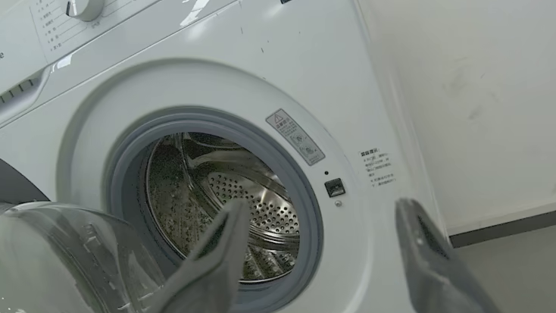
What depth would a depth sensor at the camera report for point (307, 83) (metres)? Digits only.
0.428
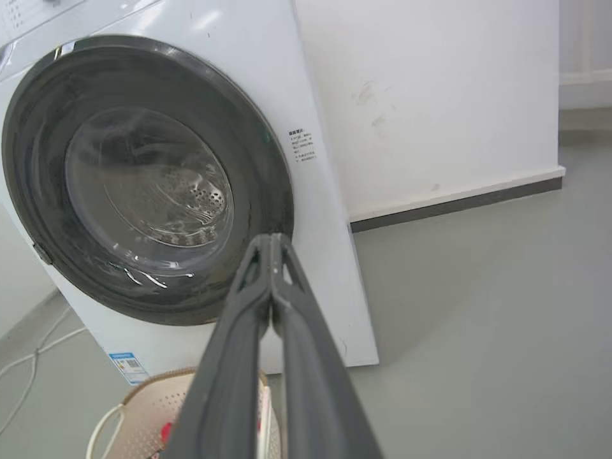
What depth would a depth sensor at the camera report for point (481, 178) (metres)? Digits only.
1.084
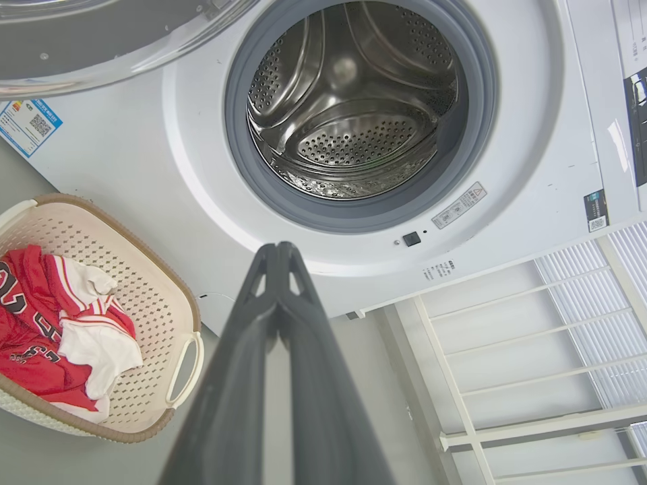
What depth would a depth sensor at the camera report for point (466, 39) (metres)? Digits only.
0.377
